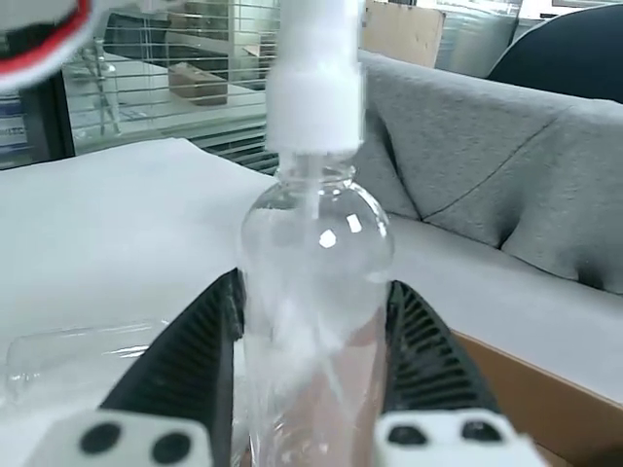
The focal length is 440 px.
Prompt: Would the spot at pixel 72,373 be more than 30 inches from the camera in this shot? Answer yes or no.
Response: no

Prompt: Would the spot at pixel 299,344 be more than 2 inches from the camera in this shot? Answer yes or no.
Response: yes

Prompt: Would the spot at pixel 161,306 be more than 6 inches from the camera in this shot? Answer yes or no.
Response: yes

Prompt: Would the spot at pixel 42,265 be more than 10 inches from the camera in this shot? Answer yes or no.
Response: yes

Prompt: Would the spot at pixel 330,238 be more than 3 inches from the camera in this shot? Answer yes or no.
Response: yes

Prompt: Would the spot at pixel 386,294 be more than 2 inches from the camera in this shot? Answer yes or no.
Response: yes

